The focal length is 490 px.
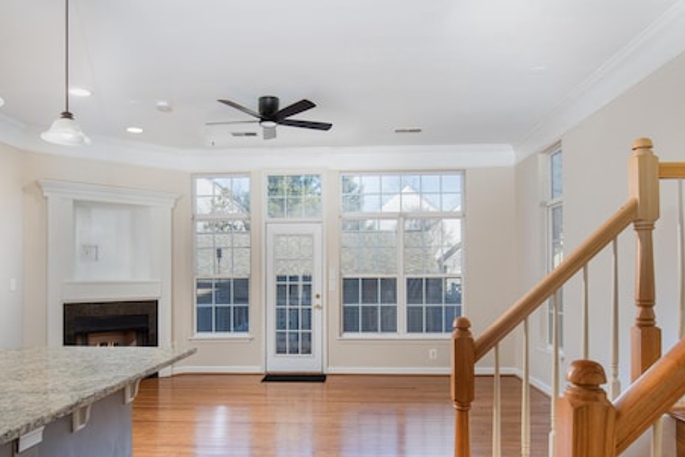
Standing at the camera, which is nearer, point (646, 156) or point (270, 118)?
point (646, 156)

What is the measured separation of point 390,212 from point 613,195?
108 inches

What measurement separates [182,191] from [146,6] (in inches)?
137

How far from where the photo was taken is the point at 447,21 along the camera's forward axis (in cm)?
322

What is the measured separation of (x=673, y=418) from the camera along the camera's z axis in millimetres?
1875

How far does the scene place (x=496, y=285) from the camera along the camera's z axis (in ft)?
20.4

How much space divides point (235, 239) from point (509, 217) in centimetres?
343

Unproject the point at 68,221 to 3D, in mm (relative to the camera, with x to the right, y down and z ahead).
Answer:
(-3063, -80, 5177)

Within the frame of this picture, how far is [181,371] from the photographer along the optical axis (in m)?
5.89

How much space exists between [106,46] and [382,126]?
9.51 feet

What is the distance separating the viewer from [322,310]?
615cm

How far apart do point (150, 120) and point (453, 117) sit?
3.08 metres

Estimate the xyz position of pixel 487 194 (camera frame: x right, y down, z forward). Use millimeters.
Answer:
(1755, -403, 6312)

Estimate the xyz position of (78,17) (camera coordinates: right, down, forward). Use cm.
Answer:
(-163, -130, 293)

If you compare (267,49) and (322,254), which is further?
(322,254)

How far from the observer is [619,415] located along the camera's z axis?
3.17ft

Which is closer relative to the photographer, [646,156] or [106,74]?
[646,156]

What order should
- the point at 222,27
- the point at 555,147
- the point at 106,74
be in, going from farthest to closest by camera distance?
1. the point at 555,147
2. the point at 106,74
3. the point at 222,27

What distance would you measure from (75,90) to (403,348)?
459cm

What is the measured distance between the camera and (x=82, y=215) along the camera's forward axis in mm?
5681

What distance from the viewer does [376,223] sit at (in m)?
6.34

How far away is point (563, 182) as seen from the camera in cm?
500

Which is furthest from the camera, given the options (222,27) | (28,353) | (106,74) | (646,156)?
(106,74)
